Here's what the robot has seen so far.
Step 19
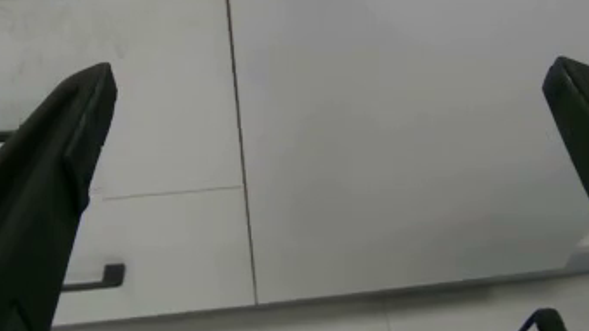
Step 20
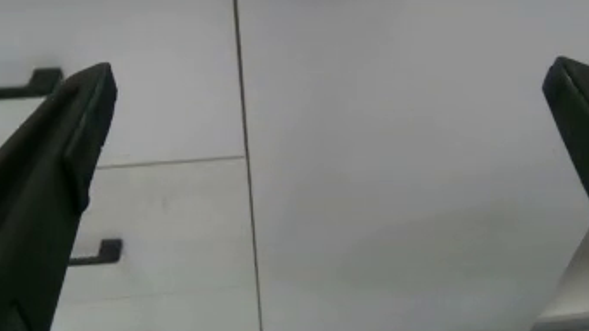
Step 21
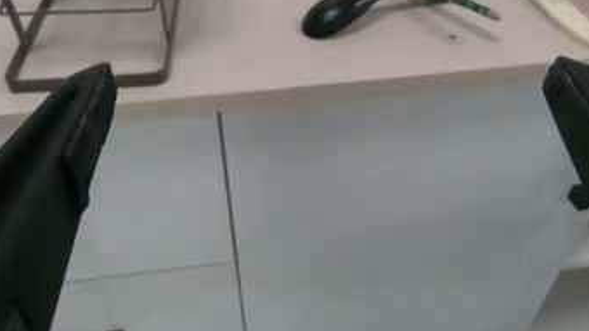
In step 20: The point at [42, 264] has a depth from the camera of 9.3 cm.
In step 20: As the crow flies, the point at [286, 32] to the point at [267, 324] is 43.9 cm.
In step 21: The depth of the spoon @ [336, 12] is 44.9 cm.
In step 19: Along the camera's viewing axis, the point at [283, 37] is 42.7 cm out.
